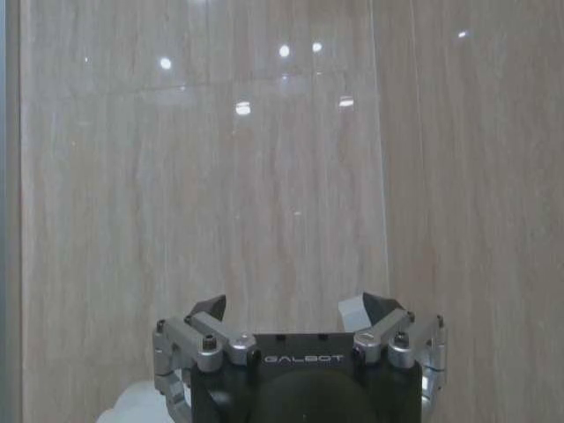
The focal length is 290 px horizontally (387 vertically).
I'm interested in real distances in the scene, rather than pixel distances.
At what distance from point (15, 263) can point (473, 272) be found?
110.8 cm

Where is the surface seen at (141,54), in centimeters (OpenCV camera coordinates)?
(-43.2, -35.5, 83.7)

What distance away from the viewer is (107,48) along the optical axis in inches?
33.11

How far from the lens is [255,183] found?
80.1cm

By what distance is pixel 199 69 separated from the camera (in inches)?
32.59

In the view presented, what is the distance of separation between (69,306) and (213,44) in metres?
0.70

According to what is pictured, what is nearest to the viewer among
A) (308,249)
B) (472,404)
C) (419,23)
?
(472,404)

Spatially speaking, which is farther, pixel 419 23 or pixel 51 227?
pixel 51 227

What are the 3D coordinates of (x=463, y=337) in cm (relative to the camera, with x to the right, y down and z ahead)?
(28.6, 15.1, 44.9)

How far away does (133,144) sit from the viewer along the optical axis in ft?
2.72

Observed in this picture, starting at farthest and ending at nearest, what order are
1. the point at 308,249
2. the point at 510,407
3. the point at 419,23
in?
the point at 308,249 > the point at 419,23 > the point at 510,407

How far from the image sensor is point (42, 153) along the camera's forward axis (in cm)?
84.3

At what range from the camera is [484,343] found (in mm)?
399

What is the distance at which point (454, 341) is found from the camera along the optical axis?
0.47 meters

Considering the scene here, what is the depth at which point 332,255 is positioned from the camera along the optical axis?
30.61 inches

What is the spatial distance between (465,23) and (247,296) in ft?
2.11

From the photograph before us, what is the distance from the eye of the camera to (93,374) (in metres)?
0.77

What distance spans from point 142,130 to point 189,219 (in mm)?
252

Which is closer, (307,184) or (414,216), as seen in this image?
(414,216)

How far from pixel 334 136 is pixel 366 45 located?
22.0cm

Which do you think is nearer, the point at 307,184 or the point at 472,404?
the point at 472,404

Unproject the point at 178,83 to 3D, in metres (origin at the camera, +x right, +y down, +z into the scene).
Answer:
(-0.316, -0.286, 0.829)

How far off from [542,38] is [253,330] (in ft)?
2.31
